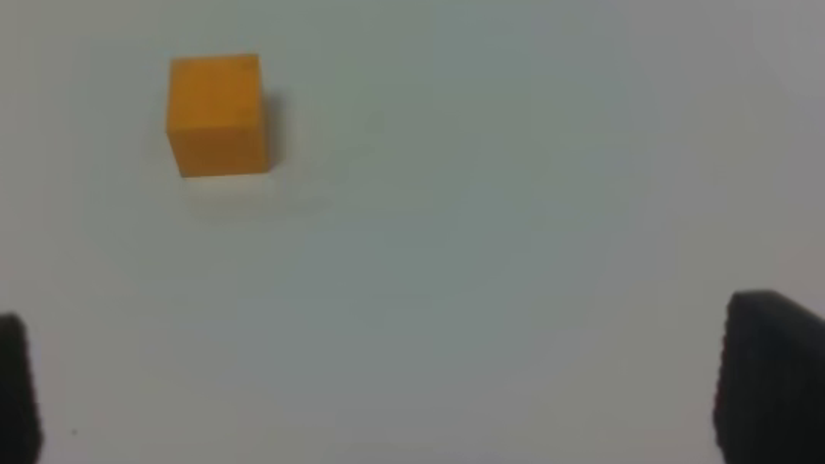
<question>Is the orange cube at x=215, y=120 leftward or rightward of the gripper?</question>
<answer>left</answer>
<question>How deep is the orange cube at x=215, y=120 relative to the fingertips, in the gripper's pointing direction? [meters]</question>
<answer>0.25 m</answer>
